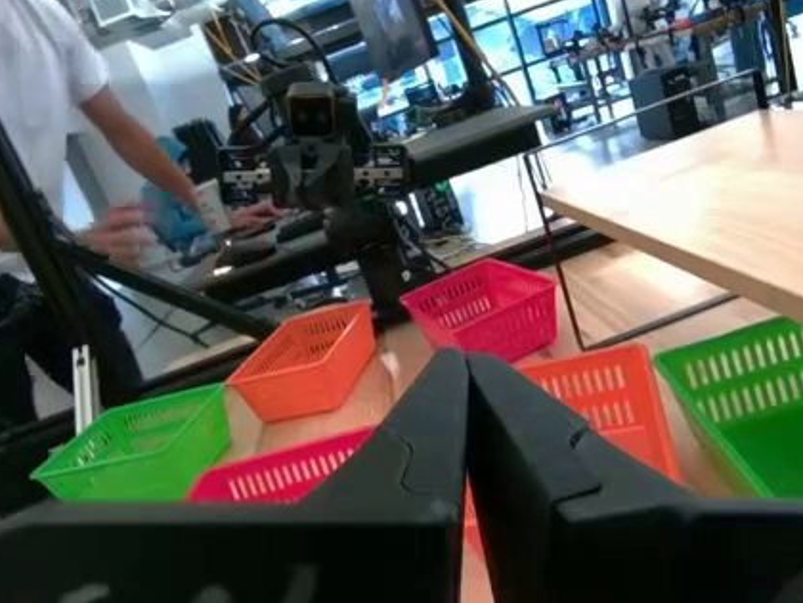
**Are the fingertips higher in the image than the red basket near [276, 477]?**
Yep.

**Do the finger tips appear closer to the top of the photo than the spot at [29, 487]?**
Yep.

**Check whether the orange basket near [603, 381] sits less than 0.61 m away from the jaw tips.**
yep

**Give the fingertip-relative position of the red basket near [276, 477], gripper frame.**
0.103 m left, 0.233 m down and 0.252 m forward to reach the red basket near [276, 477].

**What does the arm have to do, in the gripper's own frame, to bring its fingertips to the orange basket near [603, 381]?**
In the end effector's own frame, reaching the orange basket near [603, 381] takes a move of 0.110 m right, 0.149 m down and 0.240 m forward.

